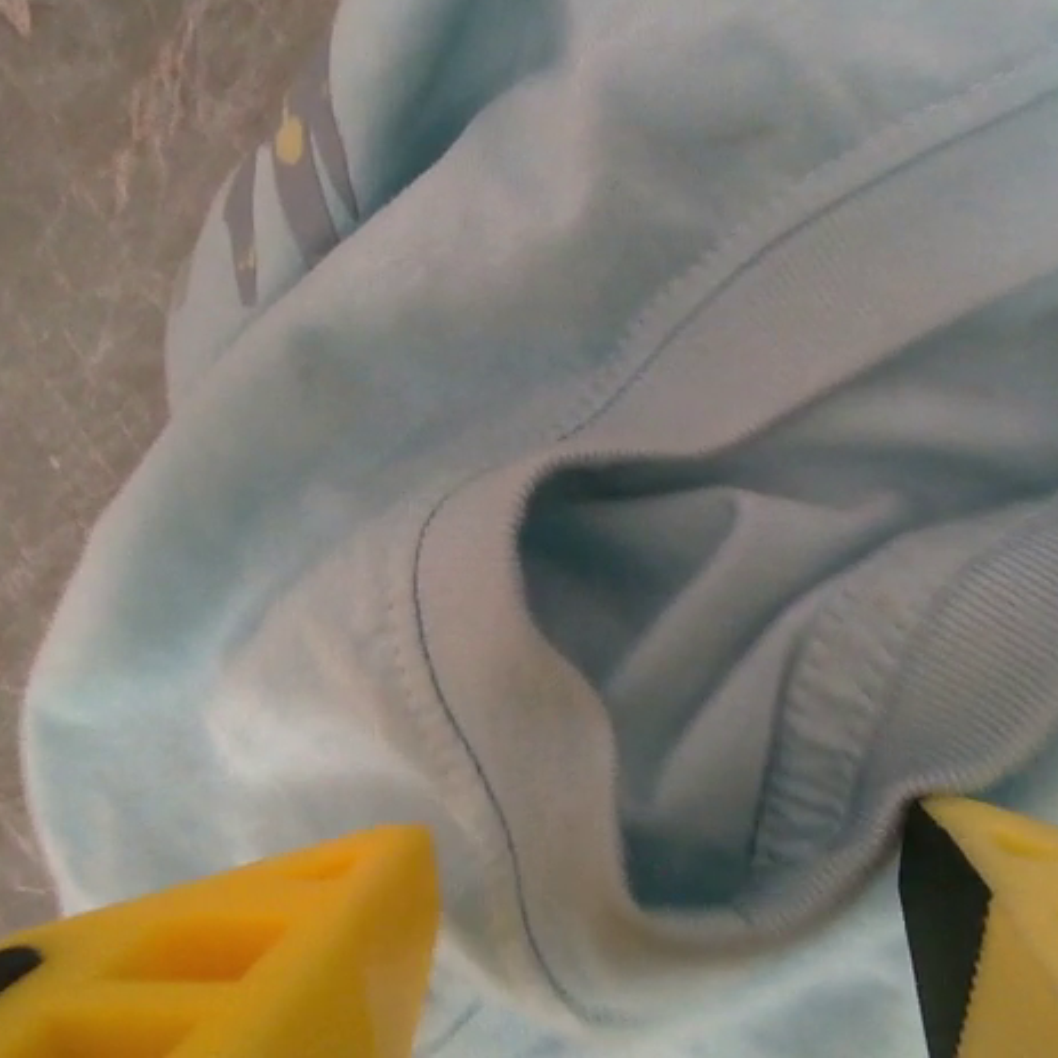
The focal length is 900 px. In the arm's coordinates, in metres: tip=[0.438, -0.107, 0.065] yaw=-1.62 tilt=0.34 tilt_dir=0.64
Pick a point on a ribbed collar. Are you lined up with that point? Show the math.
Ribbed collar: pixel (896, 693)
Where the gripper would land: (698, 768)
Offset right in the picture ≈ 0.023 m
Offset up in the picture ≈ 0.012 m
Picture right, in the arm's axes = (cos(yaw), sin(yaw)) = (cos(-1.62), sin(-1.62)) = (-0.049, -0.999)
Picture up, in the arm's axes = (-sin(yaw), cos(yaw)) = (0.999, -0.049)
Move = offset right × picture right + offset up × picture up = 0.023 × (-0.049, -0.999) + 0.012 × (0.999, -0.049) = (0.011, -0.024) m
Goal = tip + move = (0.438, -0.107) + (0.011, -0.024) = (0.449, -0.131) m
Length of the move = √(0.011² + (-0.024)²) = 0.026 m
Lined up (within 0.02 m)? 0.026 ≥ 0.02, so no
